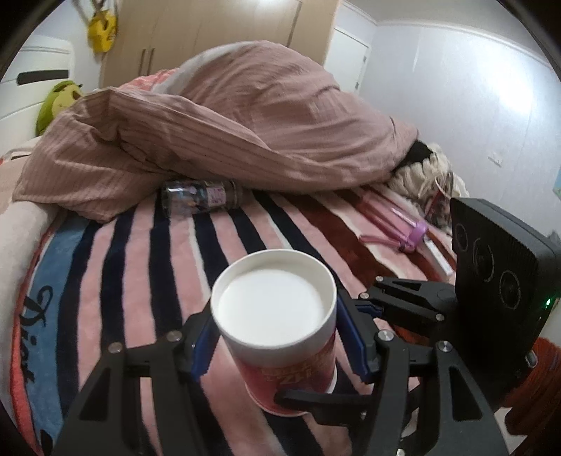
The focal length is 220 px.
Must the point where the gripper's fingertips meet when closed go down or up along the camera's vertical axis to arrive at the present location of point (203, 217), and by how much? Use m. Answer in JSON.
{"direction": "up", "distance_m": 0.069}

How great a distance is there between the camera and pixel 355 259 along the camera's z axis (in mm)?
342

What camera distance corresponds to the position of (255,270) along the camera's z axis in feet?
0.370

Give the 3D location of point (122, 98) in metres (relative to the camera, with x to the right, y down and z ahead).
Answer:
(-0.244, -0.216, 0.213)

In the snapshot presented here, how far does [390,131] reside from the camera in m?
0.617

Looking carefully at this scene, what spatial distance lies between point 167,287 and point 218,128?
0.240m

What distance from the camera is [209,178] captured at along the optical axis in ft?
1.249

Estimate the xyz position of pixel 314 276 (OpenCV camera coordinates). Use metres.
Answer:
(0.018, 0.020, 0.109)

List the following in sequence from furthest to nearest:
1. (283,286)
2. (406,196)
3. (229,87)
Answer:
(406,196), (229,87), (283,286)

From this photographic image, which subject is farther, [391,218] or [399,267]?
[391,218]

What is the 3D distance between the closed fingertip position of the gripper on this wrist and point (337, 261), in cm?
21.9

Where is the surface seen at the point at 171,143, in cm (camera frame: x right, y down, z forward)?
(-17.3, -15.1, 29.2)

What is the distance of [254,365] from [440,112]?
272.8cm

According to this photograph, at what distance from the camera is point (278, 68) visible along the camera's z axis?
39.8 cm

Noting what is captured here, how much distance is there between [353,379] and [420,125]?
2.737 meters

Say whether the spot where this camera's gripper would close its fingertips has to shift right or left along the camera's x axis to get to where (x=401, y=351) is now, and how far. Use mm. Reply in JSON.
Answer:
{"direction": "right", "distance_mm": 46}

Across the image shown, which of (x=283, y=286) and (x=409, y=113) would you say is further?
(x=409, y=113)

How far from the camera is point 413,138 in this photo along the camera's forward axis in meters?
0.706

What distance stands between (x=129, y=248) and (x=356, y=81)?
139.05 inches

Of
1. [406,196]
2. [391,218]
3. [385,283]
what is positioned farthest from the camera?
[406,196]

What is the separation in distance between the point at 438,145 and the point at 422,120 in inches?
60.99

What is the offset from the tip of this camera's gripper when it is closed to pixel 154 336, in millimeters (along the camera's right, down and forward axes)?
(-126, 66, 44)

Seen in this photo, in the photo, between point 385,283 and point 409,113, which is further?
point 409,113

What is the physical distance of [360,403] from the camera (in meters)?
0.071

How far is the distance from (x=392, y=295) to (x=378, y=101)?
3.202 meters

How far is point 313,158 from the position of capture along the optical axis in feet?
1.391

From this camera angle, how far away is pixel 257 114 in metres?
0.413
